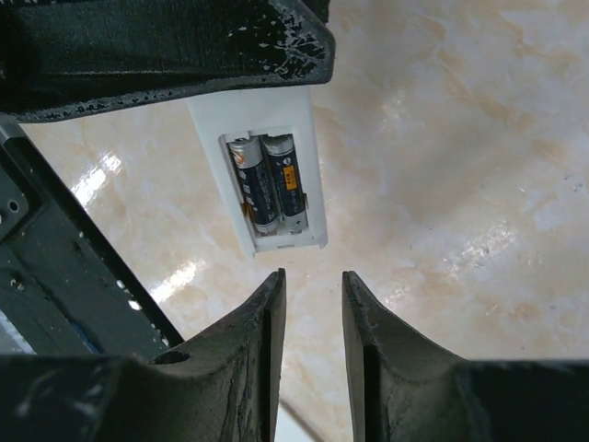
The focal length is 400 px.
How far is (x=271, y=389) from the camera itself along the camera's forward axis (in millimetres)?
104

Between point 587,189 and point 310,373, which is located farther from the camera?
point 310,373

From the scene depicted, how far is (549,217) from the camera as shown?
197 mm

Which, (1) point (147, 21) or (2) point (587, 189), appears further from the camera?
(2) point (587, 189)

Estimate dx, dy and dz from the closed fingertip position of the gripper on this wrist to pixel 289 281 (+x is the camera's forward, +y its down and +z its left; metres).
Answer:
(0.107, 0.017, 0.010)

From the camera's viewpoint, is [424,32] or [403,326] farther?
[424,32]

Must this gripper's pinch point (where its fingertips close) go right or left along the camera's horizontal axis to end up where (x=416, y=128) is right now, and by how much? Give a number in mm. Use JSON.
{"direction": "right", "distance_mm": 57}

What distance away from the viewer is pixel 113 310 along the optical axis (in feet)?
1.004

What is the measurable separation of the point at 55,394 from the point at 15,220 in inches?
12.70

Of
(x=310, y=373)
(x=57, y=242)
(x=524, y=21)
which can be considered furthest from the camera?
(x=57, y=242)

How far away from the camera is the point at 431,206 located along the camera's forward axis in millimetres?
215

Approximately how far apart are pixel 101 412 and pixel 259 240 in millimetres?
126

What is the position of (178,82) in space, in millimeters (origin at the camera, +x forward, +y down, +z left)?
(97, -33, 28)

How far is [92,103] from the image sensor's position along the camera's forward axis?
0.093 m

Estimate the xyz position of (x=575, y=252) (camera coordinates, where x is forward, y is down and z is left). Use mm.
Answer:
(197, 17, -148)

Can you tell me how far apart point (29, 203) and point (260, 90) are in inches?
10.00

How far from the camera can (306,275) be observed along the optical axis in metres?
0.251

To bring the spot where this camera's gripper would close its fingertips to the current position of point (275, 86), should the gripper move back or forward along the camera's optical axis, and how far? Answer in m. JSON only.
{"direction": "back", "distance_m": 0.046}

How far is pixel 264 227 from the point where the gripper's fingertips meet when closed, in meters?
0.027

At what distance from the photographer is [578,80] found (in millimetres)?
178

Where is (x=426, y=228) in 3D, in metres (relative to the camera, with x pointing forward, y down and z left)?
(0.219, 0.004, -0.074)

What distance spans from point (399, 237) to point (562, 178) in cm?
8.8

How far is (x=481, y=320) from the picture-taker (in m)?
0.222

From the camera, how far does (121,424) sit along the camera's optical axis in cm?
3.4

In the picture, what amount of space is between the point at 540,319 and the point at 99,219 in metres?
0.291

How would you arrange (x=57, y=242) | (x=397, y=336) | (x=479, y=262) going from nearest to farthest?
1. (x=397, y=336)
2. (x=479, y=262)
3. (x=57, y=242)

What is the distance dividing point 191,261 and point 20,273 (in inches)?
5.82
